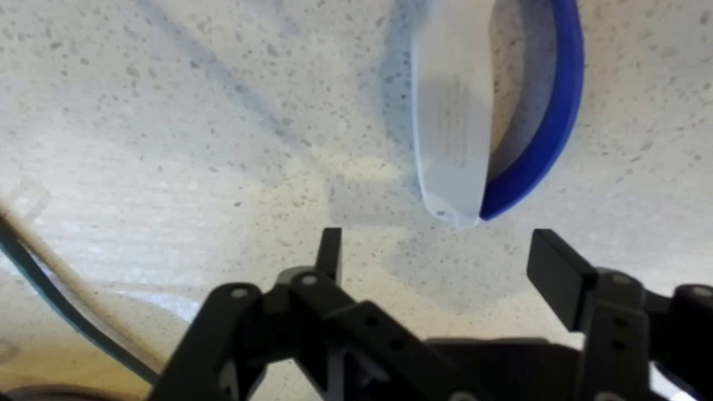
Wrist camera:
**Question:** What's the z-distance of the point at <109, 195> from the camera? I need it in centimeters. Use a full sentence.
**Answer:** The point at <109, 195> is at a depth of 21.3 centimeters.

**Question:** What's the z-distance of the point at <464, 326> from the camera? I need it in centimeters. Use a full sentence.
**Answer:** The point at <464, 326> is at a depth of 28.7 centimeters.

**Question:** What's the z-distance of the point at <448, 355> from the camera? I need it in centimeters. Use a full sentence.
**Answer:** The point at <448, 355> is at a depth of 9.0 centimeters.

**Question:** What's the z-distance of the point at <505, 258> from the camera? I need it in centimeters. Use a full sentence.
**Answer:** The point at <505, 258> is at a depth of 23.6 centimeters.

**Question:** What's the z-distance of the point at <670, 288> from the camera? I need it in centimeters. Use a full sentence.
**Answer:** The point at <670, 288> is at a depth of 25.3 centimeters.

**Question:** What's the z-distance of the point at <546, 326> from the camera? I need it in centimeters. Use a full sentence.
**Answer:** The point at <546, 326> is at a depth of 28.5 centimeters.

